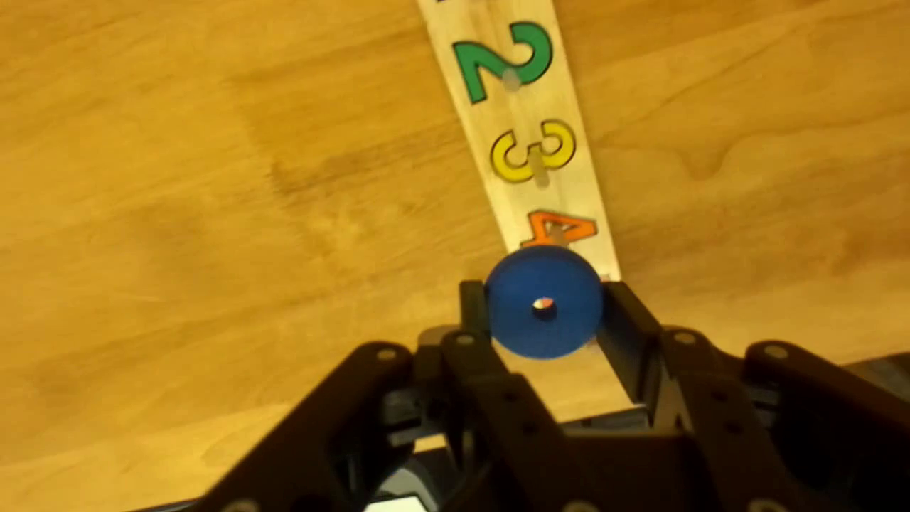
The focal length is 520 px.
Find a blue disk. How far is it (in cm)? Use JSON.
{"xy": [544, 276], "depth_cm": 15.8}
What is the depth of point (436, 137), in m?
0.262
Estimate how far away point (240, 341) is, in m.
0.328
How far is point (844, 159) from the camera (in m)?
0.264
